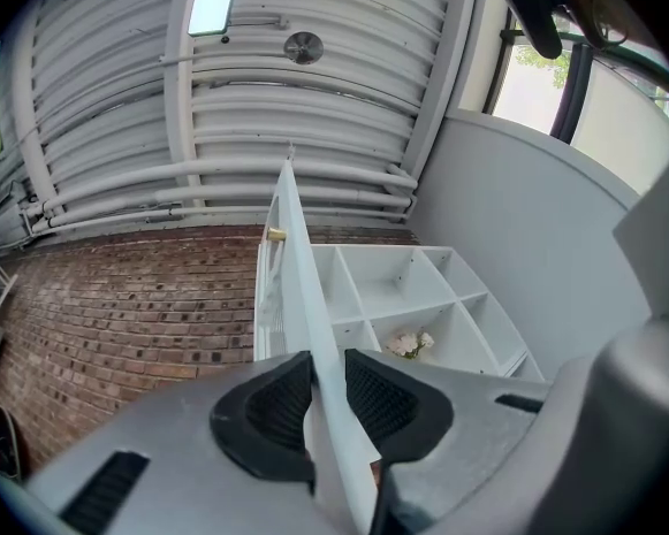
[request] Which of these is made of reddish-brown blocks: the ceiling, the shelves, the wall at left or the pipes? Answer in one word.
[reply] Wall
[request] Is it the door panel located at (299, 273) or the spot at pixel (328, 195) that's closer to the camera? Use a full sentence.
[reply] Comparing how far the door panel located at (299, 273) and the spot at pixel (328, 195) are from the camera, the nearer is the door panel located at (299, 273).
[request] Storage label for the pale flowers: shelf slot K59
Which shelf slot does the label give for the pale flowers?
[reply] Slot K59
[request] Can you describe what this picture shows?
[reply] A gripper holds the edge of a white door-like panel in front of white cubby shelves, with a brick wall and a white ribbed ceiling with pipes behind.
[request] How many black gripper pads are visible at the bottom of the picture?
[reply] Two pads
